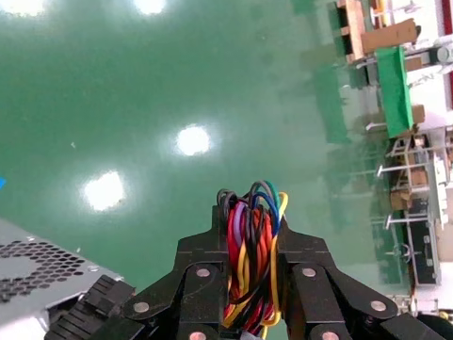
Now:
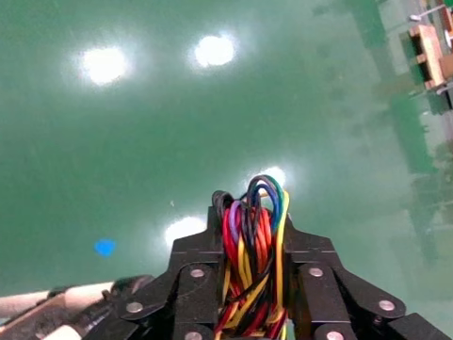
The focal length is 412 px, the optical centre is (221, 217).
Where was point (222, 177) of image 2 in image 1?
[134, 127]
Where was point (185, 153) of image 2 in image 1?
[91, 95]
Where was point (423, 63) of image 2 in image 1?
[346, 36]
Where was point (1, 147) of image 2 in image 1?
out of view
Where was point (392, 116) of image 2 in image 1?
[315, 85]
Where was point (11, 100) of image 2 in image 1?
out of view
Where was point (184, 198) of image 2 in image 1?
[86, 142]
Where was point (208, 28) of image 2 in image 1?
out of view
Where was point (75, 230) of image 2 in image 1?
out of view
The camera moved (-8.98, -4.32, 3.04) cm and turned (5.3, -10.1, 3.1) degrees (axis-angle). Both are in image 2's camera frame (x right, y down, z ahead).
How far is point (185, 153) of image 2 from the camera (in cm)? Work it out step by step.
In image 1: (91, 95)
Lens distortion: small
Without the rotation = (91, 95) rotated by (-5.3, 10.1, -3.1) degrees = (164, 144)
Disparity in x = 164 - 185 = -21 px
Pixels from centre = 164 - 221 = -57 px
Depth = (focal length × move right - pixels from centre × move ahead) / disparity = (412 × (-8.98) - (-57) × 3.04) / (-21) = (-3699.76 - (-173.28)) / (-21) = -3526.48 / (-21) = 167.9 cm
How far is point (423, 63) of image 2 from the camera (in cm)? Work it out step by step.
In image 1: (346, 36)
Lens distortion: small
Without the rotation = (346, 36) rotated by (-5.3, 10.1, -3.1) degrees = (415, 61)
Disparity in x = 415 - 423 = -8 px, too small to triangulate
Estimated depth ≈ 486.6 cm
